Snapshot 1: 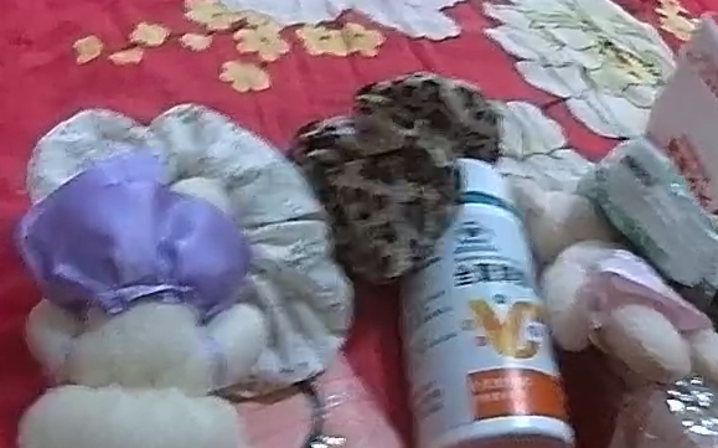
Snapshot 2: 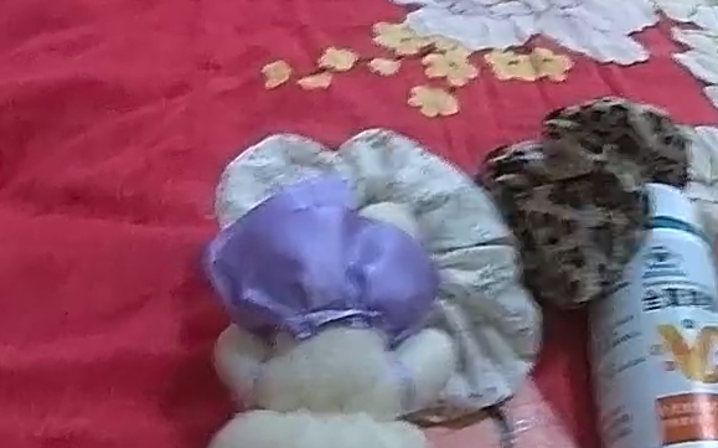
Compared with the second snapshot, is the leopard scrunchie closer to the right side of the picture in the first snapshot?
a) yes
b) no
b)
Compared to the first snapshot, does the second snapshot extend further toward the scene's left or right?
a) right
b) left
b)
